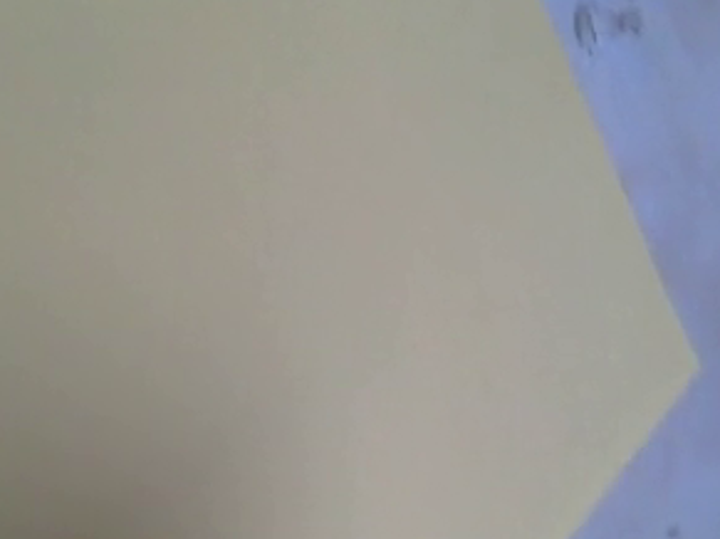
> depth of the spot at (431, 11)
Around 10.9 centimetres.
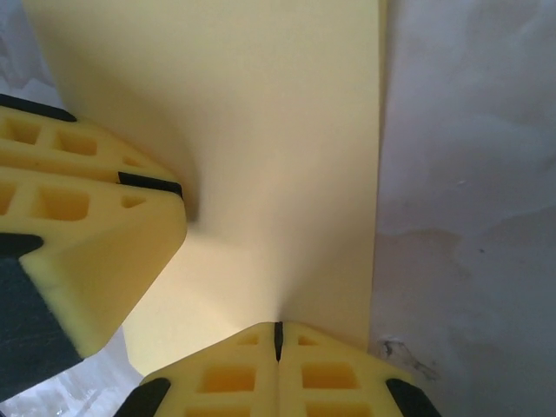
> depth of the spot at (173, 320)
Around 12.0 centimetres.
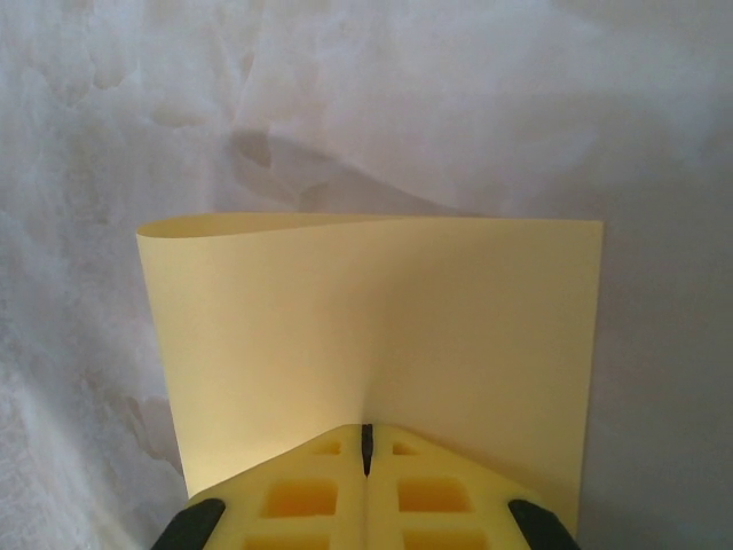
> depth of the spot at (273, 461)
Around 7.5 centimetres.
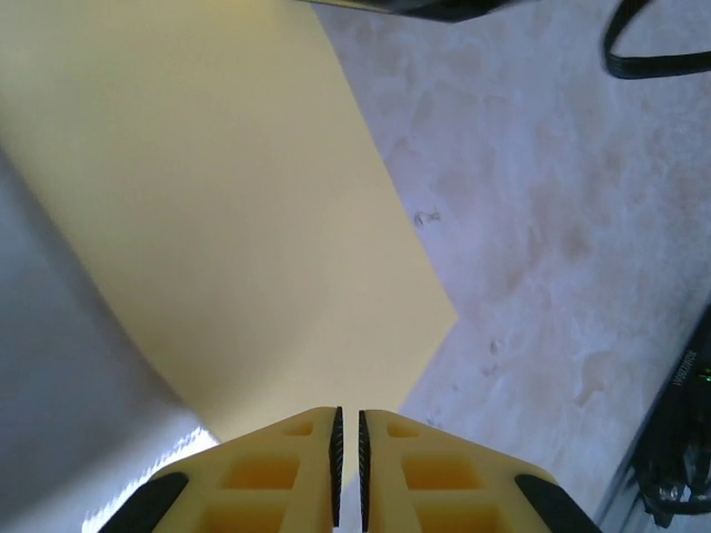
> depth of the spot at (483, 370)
Around 19.0 centimetres.
